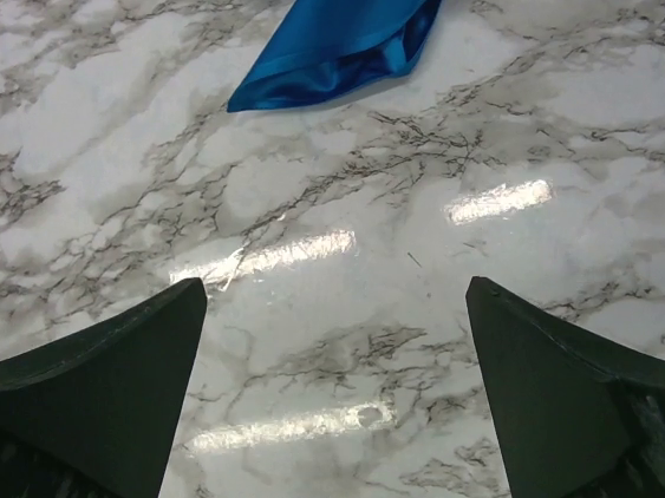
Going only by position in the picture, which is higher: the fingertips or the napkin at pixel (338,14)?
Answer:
the napkin at pixel (338,14)
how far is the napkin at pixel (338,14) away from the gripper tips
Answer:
22.6 cm
